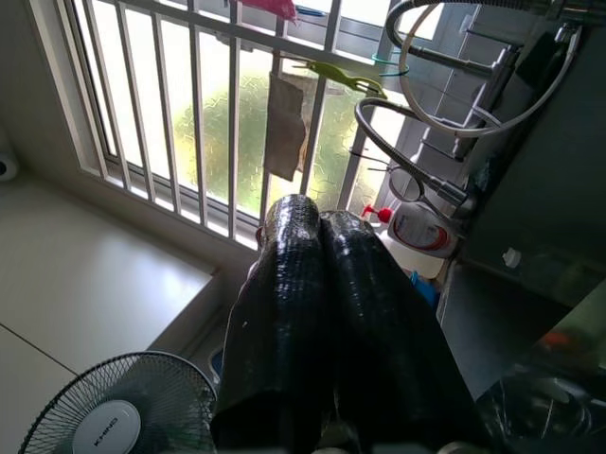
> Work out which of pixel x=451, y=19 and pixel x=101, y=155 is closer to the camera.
Pixel x=451, y=19.
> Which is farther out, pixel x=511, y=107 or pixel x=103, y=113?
Pixel x=103, y=113.
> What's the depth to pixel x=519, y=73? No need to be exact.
554 millimeters.
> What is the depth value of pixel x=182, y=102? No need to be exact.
1054 millimeters.
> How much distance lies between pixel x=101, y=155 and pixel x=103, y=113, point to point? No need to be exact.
167 millimeters.
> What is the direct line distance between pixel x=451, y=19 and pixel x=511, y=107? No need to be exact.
188 millimeters.
